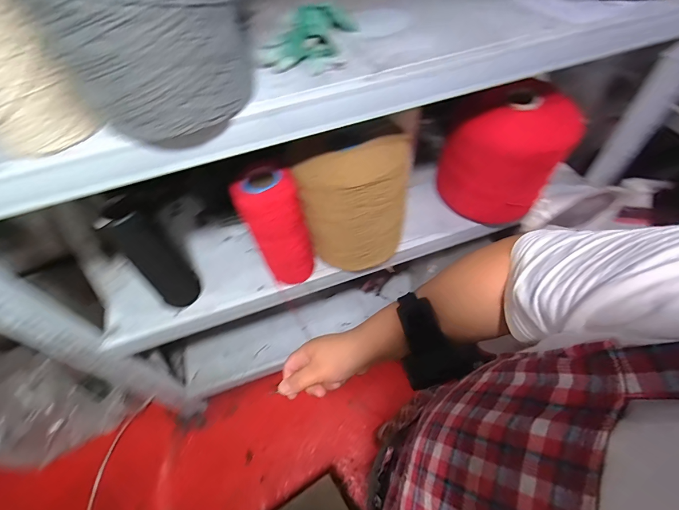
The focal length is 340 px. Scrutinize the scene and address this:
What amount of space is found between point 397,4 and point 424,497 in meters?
0.787

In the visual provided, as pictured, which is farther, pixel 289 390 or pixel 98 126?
pixel 98 126

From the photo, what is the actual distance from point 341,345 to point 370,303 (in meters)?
0.861

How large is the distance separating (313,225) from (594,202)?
698 millimetres

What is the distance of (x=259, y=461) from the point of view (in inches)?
46.57

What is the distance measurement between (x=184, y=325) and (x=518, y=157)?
84.2cm

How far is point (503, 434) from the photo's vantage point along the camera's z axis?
202 mm

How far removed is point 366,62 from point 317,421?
44.65 inches

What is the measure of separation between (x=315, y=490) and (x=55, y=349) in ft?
2.186

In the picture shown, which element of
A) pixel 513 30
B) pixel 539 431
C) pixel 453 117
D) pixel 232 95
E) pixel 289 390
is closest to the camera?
pixel 539 431

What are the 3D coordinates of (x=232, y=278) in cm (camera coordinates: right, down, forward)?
(-27.4, 5.9, 86.0)

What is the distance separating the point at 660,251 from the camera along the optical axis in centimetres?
19.9

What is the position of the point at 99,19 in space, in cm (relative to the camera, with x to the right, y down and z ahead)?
(-22.9, -22.4, 32.2)

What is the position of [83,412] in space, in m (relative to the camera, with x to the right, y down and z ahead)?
(-0.873, 0.537, 1.149)

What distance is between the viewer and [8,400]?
1.154 m

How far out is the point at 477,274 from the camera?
0.344 m

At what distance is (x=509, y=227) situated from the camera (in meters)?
0.904

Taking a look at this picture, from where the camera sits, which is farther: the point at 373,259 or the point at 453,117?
the point at 453,117

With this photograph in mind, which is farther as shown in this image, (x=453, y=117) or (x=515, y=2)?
(x=453, y=117)

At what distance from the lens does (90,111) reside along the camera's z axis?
43.8 cm

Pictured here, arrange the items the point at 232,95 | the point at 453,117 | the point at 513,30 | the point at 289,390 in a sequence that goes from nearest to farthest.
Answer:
the point at 289,390
the point at 232,95
the point at 513,30
the point at 453,117

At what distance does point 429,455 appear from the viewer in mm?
238

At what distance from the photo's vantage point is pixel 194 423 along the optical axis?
48.16 inches
